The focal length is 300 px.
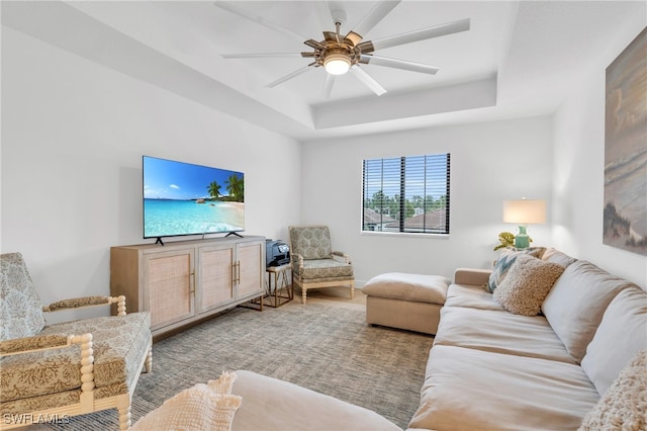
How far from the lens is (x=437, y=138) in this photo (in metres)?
4.30

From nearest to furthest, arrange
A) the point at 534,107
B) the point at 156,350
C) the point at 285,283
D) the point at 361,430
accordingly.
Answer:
the point at 361,430 → the point at 156,350 → the point at 534,107 → the point at 285,283

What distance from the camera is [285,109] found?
12.2 feet

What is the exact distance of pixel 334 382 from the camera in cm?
214

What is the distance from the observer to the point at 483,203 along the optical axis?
13.3 feet

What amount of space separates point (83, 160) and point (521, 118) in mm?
4749

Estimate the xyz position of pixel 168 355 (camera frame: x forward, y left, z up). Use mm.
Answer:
(2523, 1311, -1183)

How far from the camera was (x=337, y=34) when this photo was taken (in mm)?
1986

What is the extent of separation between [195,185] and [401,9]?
8.02 ft

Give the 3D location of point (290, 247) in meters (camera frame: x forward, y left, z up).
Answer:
(4.57, 0.50, -0.49)

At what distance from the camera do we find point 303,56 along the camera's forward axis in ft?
6.96

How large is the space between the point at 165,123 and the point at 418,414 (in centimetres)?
320

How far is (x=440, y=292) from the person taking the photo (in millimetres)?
2908

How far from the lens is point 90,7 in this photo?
6.15 feet

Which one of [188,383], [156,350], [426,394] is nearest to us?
[426,394]

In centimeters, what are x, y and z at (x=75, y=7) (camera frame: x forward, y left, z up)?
(181, 150, 126)

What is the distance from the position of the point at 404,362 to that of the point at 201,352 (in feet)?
5.64

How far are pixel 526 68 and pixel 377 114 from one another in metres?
1.76

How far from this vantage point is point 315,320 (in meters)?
3.38

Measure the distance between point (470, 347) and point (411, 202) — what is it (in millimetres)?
3090

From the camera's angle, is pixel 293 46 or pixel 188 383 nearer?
pixel 188 383

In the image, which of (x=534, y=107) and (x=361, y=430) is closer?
(x=361, y=430)

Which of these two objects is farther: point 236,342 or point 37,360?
point 236,342
